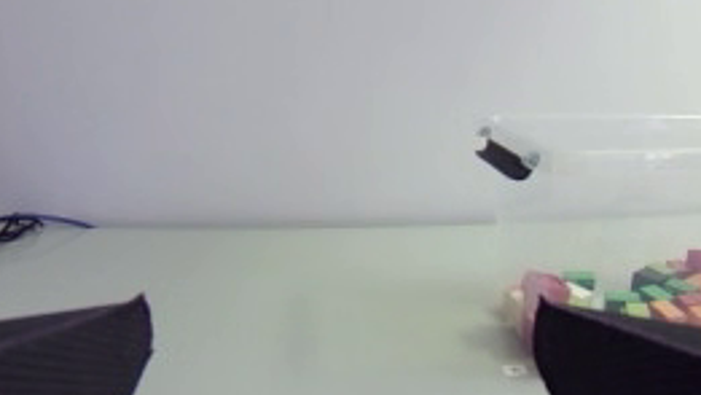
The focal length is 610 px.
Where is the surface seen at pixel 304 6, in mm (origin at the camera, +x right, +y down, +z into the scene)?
(-58, -242, 746)

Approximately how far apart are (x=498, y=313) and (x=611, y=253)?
169 millimetres

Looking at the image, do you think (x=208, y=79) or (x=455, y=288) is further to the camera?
(x=208, y=79)

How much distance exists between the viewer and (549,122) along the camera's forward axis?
1.776 feet

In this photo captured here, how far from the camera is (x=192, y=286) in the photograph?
621 mm

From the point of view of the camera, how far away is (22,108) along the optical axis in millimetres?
763

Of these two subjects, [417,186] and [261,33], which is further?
[417,186]

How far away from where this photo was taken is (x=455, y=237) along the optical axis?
75.9 cm

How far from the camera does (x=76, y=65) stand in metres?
0.752

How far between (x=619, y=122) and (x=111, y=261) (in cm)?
57.6

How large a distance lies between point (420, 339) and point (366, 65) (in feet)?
1.288

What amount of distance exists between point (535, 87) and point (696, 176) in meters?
0.432

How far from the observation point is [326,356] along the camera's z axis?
19.08 inches

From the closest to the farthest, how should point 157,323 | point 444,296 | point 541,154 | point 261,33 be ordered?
point 541,154 < point 157,323 < point 444,296 < point 261,33

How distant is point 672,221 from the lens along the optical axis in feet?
1.303

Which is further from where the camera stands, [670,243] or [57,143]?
[57,143]

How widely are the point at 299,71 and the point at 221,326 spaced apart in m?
0.369

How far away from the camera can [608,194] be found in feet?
1.266

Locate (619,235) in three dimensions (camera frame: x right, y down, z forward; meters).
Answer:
(0.188, 0.028, 0.398)

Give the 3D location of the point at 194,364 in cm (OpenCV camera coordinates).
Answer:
(-12.4, 13.4, 46.4)

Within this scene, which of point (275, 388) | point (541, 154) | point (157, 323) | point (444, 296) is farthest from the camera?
point (444, 296)

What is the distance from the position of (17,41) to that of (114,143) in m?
0.206

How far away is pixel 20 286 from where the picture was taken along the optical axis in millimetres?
595
